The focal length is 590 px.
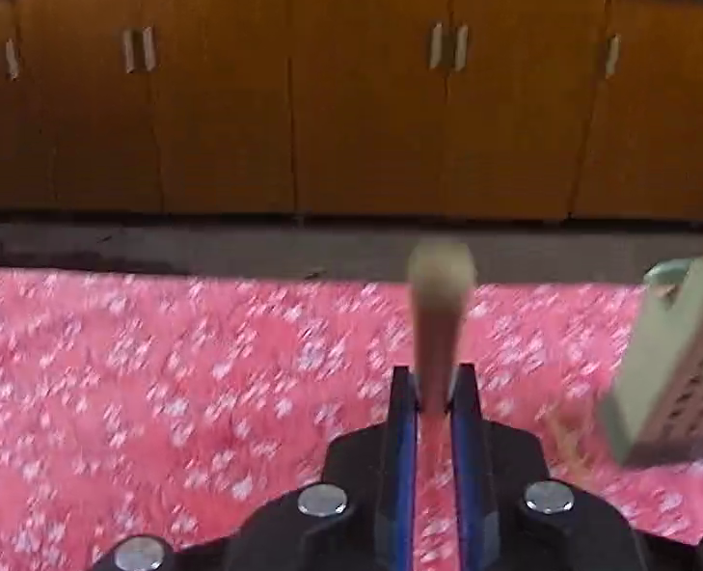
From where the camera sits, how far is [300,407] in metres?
0.347

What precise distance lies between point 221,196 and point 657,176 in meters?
1.205

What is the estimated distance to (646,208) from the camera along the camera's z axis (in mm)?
1530

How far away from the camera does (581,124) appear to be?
54.63 inches

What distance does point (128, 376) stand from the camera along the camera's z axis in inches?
14.30

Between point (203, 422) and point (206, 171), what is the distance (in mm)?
1285

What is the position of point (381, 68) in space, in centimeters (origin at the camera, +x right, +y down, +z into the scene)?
(6.3, -50.9, 133.4)

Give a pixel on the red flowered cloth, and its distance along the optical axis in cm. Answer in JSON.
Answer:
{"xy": [98, 401], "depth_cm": 34.5}

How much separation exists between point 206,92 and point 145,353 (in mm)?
1156

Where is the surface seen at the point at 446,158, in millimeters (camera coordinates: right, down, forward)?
(238, -323, 1474)

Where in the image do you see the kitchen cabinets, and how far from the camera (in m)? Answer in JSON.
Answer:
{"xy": [282, 94], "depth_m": 1.387}

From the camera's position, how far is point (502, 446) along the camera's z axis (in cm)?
9.4

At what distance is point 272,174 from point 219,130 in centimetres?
18.2

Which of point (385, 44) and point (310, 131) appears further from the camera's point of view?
point (310, 131)

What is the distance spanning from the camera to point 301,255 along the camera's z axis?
1549 mm

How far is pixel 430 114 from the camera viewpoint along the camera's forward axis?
4.596 ft

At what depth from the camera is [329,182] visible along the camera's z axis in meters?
1.535

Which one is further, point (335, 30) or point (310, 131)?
point (310, 131)

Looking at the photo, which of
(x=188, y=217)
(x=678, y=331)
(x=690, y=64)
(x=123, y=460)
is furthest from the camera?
(x=188, y=217)

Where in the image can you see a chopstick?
(440, 306)
